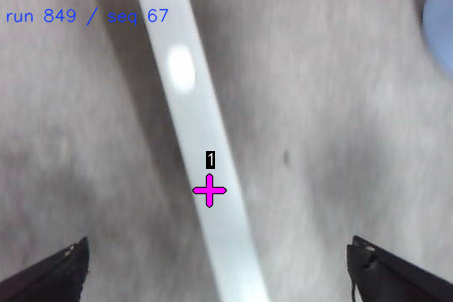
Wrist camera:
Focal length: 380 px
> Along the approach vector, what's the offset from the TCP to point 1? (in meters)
0.023 meters
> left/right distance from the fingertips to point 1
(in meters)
0.004 meters left
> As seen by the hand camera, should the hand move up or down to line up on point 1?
up
